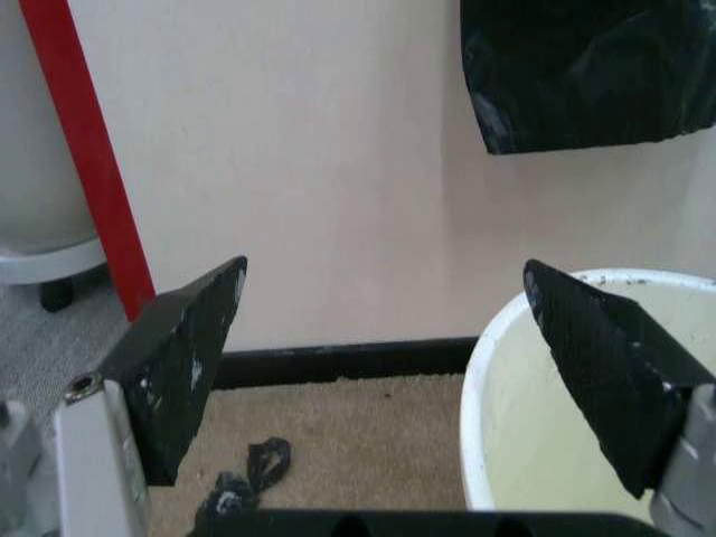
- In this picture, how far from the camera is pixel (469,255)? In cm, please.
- ~49.2 cm
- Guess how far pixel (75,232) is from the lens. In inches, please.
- ~30.4 in
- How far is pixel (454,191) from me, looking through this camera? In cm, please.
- ~45.8 cm
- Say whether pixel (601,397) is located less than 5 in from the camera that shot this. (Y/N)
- Y
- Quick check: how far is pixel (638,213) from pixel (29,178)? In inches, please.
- ~40.5 in
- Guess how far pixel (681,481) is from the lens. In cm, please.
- ~6.5 cm
